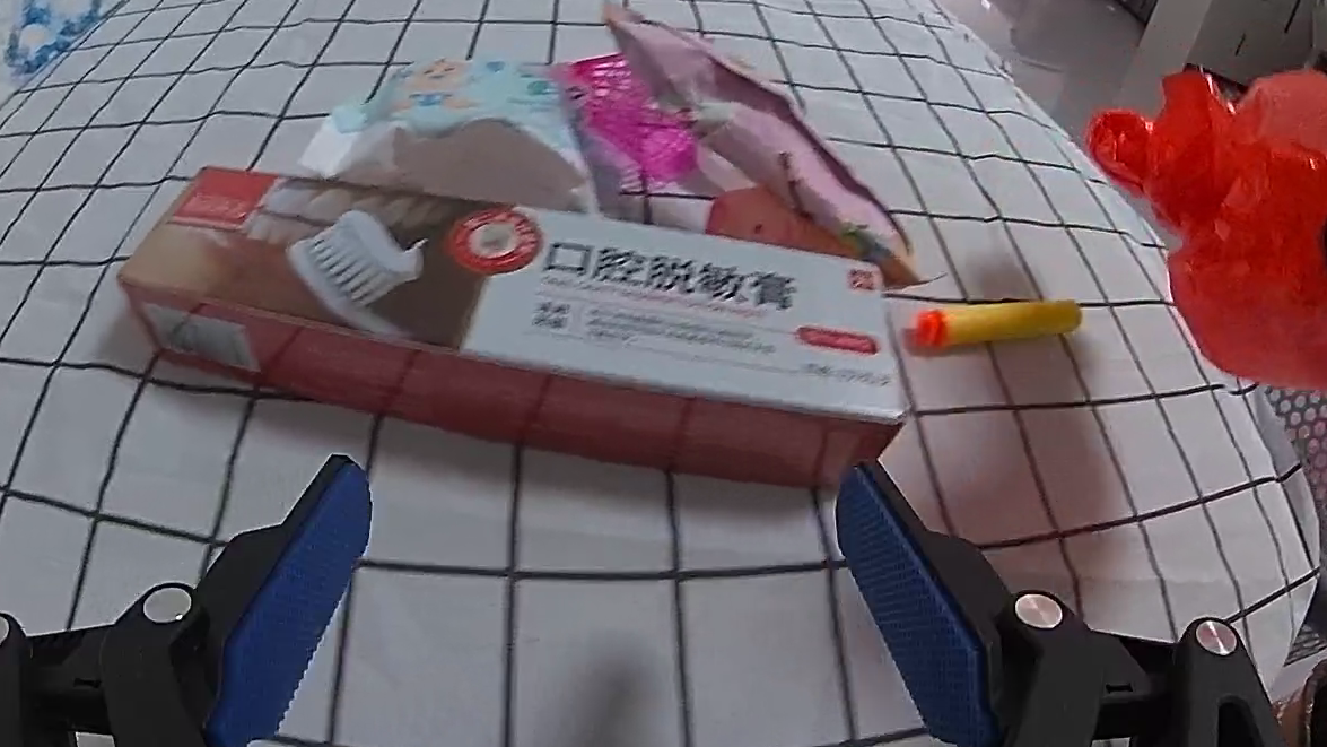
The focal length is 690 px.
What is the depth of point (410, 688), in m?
0.13
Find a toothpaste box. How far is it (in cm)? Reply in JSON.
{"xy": [544, 328], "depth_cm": 16.0}
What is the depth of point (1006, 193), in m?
0.28
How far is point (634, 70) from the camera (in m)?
0.21
